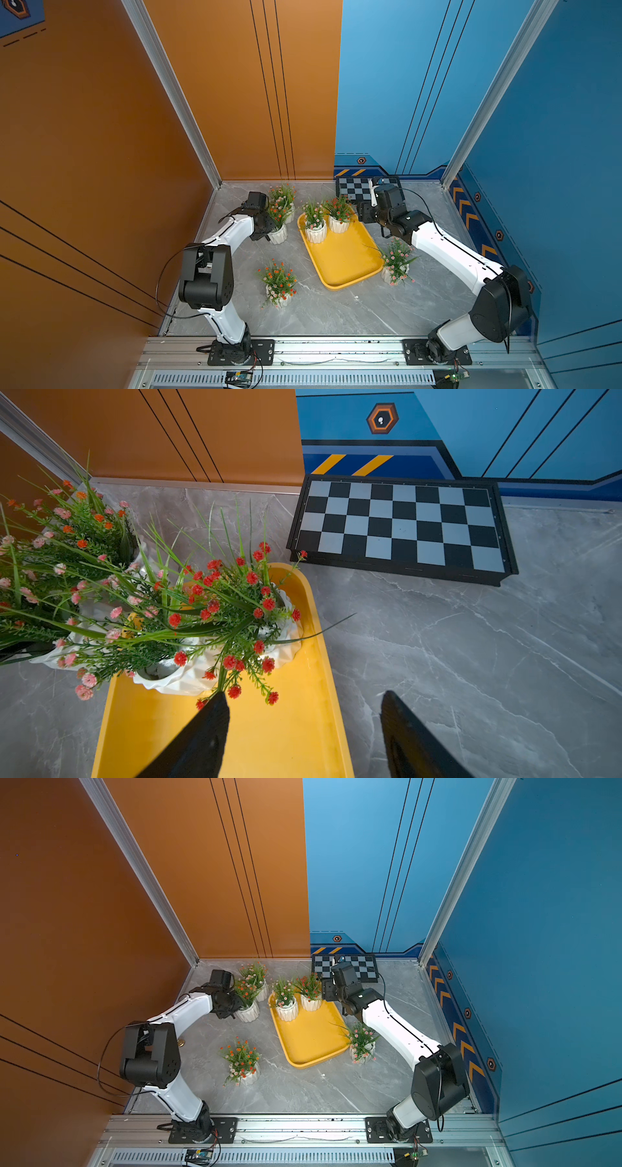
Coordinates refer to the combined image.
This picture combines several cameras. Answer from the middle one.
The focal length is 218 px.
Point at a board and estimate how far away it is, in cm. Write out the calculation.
Location: (400, 524)
Opposite edges: (400, 573), (411, 479)
Apparent size = √((411 − 400)² + (573 − 479)²) = 95 px
Physical size ≈ 16.0 cm
Depth = focal length × physical size ÷ apparent size = 218 × 16.0 ÷ 95 = 36.7 cm
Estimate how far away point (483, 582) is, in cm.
31.3
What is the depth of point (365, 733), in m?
0.262
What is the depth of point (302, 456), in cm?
42.1
